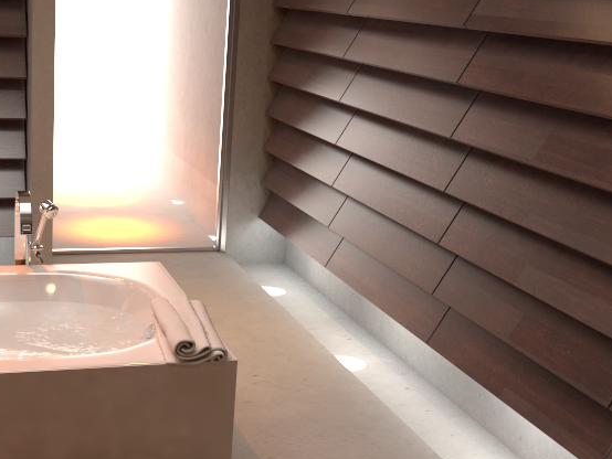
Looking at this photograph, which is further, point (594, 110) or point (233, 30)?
point (233, 30)

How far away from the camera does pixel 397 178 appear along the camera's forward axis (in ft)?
13.1

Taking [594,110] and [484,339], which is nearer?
[594,110]

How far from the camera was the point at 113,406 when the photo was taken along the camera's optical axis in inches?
94.6

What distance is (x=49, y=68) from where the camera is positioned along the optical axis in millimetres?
4301

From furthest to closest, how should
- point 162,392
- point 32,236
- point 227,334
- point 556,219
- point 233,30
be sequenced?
point 233,30 > point 32,236 > point 227,334 > point 556,219 > point 162,392

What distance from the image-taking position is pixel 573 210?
289 cm

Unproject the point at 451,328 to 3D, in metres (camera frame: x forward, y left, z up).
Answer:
(3.55, -0.51, -0.35)

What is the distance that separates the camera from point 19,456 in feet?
7.70

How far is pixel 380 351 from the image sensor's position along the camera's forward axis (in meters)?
4.27

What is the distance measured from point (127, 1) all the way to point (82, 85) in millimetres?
478

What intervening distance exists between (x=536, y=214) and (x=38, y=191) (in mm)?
2379

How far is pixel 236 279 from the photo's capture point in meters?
4.88

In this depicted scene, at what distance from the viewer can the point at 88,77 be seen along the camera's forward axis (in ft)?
16.1

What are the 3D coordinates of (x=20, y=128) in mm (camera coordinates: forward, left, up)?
(4556, 1353, 480)

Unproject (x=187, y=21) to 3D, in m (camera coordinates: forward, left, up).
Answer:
(5.01, 0.61, 1.07)

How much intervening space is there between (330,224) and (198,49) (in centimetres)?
129

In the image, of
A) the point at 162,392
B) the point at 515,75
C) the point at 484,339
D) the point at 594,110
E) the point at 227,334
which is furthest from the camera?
the point at 227,334

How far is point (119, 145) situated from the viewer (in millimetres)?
5041

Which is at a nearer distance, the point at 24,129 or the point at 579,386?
the point at 579,386

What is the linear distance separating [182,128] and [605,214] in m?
2.83

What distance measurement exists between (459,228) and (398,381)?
797 millimetres

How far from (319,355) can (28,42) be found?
1964 millimetres
